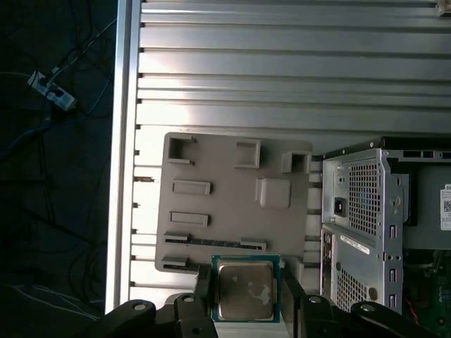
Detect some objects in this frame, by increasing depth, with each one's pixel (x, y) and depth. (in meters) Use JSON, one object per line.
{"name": "silver metal computer case", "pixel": [371, 197], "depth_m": 0.295}
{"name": "gray plastic tray", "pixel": [220, 195], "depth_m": 0.411}
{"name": "white power strip", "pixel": [53, 92], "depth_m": 1.244}

